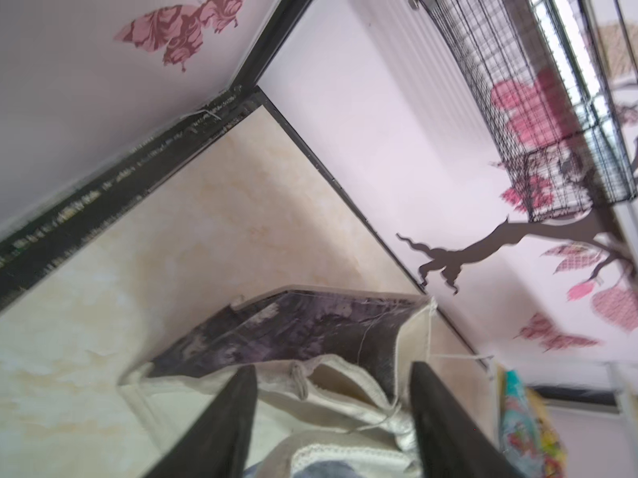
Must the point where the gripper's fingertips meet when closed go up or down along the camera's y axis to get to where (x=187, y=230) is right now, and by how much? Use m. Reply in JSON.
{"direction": "up", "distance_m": 0.059}

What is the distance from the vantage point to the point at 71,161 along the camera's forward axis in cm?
31.0

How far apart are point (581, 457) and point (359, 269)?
2.740ft

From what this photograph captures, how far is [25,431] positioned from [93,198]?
232 millimetres

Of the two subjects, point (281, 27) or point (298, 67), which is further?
point (298, 67)

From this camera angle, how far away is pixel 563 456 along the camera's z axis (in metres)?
0.526

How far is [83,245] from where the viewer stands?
304 millimetres

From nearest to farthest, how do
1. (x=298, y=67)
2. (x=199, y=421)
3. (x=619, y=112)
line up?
(x=199, y=421), (x=619, y=112), (x=298, y=67)

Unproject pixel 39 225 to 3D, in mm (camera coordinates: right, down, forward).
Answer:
(-319, -15, 320)

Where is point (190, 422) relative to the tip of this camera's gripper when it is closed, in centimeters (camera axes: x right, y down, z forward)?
(-9.2, 7.0, 9.7)

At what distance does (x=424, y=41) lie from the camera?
38.1 cm

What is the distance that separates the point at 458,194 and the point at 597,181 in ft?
0.677

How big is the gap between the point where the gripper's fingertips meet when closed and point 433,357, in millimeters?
679

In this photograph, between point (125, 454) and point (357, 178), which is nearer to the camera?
point (125, 454)

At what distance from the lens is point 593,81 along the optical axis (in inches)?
12.37

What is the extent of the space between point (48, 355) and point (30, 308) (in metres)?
0.045

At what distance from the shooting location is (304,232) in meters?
0.505

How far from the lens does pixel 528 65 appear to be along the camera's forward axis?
1.091 feet

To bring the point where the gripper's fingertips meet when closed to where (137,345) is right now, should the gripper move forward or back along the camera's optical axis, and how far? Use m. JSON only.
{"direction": "forward", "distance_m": 0.217}

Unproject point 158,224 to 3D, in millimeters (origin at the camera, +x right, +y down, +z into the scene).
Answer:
(-206, -19, 354)

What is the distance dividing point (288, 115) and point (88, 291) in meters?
0.430

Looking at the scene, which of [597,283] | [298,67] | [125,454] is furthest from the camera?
[597,283]

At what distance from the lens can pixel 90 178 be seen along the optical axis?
360mm

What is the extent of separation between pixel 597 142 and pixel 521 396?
1.404ft

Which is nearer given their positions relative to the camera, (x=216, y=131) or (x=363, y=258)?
(x=216, y=131)

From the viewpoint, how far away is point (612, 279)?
521 mm

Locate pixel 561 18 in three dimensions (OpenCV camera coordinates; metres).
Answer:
(0.281, -0.240, 0.289)
